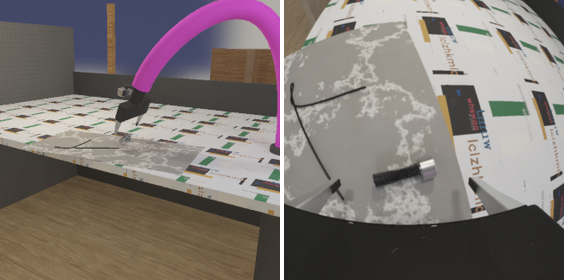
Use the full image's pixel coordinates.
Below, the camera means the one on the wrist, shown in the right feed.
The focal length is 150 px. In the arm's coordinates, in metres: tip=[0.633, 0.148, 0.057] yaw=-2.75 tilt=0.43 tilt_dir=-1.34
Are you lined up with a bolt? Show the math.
Bolt: at (418, 169)
Spot straight below the gripper: (402, 181)
Error right in the picture ≈ 0.017 m
Error up in the picture ≈ 0.012 m
Picture right, in the arm's axes = (cos(yaw), sin(yaw)) = (cos(-2.75), sin(-2.75)) = (-0.924, -0.382)
Picture up, in the arm's axes = (-sin(yaw), cos(yaw)) = (0.382, -0.924)
Move = error right × picture right + error up × picture up = 0.017 × (-0.924, -0.382) + 0.012 × (0.382, -0.924) = (-0.011, -0.018) m
New position = tip + move = (0.633, 0.148) + (-0.011, -0.018) = (0.622, 0.130) m
Distance to move = √((-0.011)² + (-0.018)²) = 0.021 m
Lined up (within 0.02 m)? 0.021 ≥ 0.02, so no
